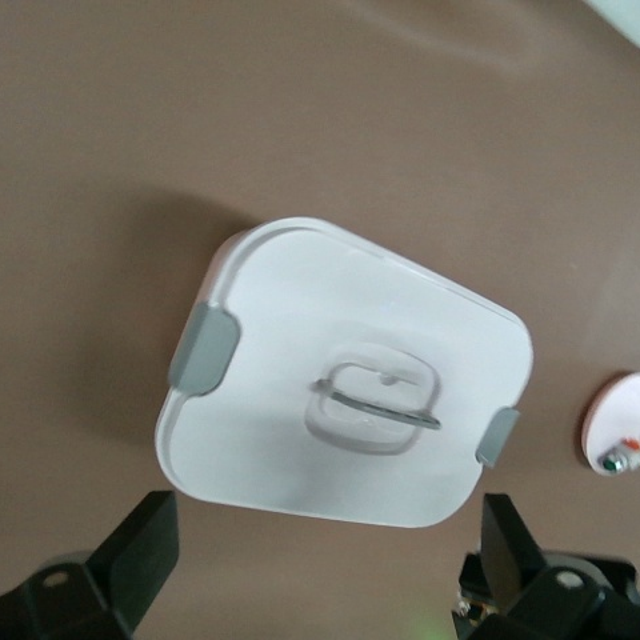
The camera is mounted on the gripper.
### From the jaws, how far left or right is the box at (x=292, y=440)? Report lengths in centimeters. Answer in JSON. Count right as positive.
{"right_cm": -4.6}

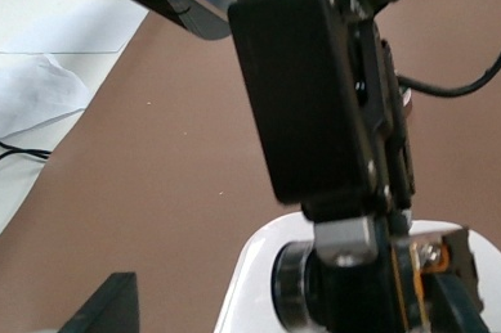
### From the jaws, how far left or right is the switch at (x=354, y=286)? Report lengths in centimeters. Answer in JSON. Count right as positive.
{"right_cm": 2.7}

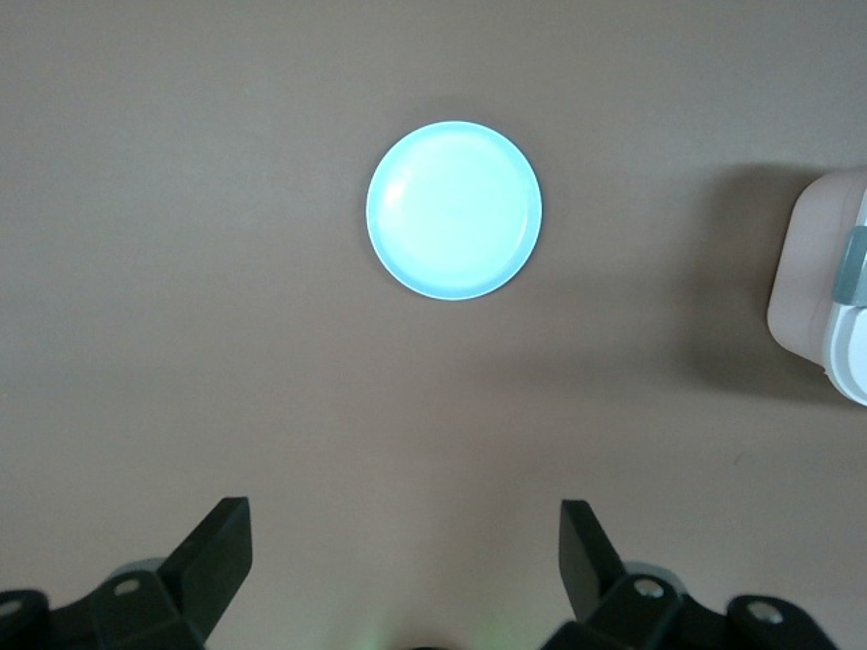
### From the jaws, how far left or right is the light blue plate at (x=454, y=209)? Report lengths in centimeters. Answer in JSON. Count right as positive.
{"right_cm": 2.8}

